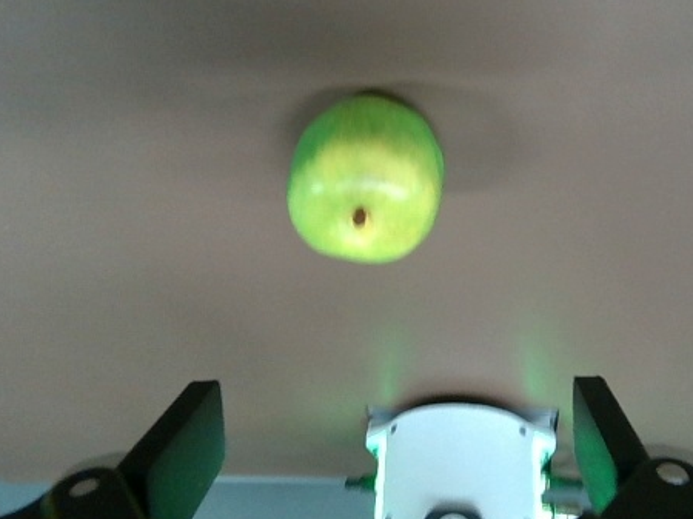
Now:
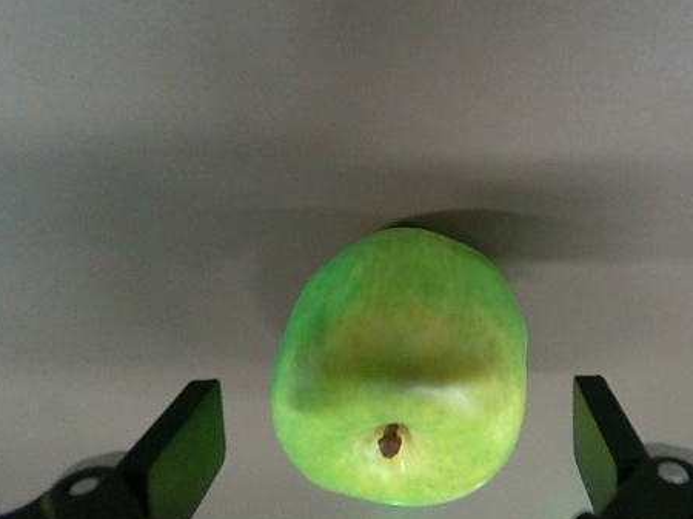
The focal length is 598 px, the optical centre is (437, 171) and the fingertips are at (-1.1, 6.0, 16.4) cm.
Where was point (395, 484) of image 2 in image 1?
[364, 244]
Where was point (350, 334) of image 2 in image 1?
[329, 156]
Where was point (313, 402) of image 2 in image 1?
[312, 197]
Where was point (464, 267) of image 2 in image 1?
[396, 115]
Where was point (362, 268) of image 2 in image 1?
[334, 119]
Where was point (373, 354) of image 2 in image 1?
[343, 166]
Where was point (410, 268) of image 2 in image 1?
[362, 117]
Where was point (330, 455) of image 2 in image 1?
[324, 228]
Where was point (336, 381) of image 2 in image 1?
[324, 183]
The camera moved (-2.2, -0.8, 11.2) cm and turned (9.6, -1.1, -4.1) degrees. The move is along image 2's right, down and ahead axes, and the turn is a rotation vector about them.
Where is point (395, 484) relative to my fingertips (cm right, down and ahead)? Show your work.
Match in image 1: (364, 244)
Lens distortion: small
With the camera's turn undone = (364, 244) rotated by (-9.6, 1.1, 4.1) degrees = (364, 343)
Disparity in y = 343 - 484 = -141 px
Pixels from centre = 343 - 171 = 172 px
Depth = (focal length · move down - pixels from centre · move ahead) / disparity = (598 · (-0.8) - 172 · 11.2) / (-141) = (-478.4 - 1926.4) / (-141) = -2404.8 / (-141) = 17.1 cm
Right of the camera = (x - centre x) · depth / focal length = (395 - 437) · 17.1 / 598 = -1.2 cm
Down from the camera = (y - centre y) · depth / focal length = (484 - 171) · 17.1 / 598 = 9.0 cm
Offset = (right, down, depth) - fingertips = (-1.2, 9.0, 17.1) - (-1.1, 6.0, 16.4) = (-0.1, 3.0, 0.7) cm
Would the fingertips close on that exact spot? no
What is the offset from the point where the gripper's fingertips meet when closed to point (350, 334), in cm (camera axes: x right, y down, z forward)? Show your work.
Match in image 1: (329, 156)
Lens distortion: small
With the camera's turn undone = (329, 156) rotated by (-9.6, 1.1, 4.1) degrees = (338, 249)
Disparity in y = 249 - 334 = -85 px
Pixels from centre = 249 - 171 = 78 px
Depth = (focal length · move down - pixels from centre · move ahead) / disparity = (598 · (-0.8) - 78 · 11.2) / (-85) = (-478.4 - 873.6) / (-85) = -1352 / (-85) = 15.9 cm
Right of the camera = (x - centre x) · depth / focal length = (350 - 437) · 15.9 / 598 = -2.3 cm
Down from the camera = (y - centre y) · depth / focal length = (334 - 171) · 15.9 / 598 = 4.3 cm
Offset = (right, down, depth) - fingertips = (-2.3, 4.3, 15.9) - (-1.1, 6.0, 16.4) = (-1.2, -1.7, -0.5) cm
Would the fingertips close on that exact spot? maybe
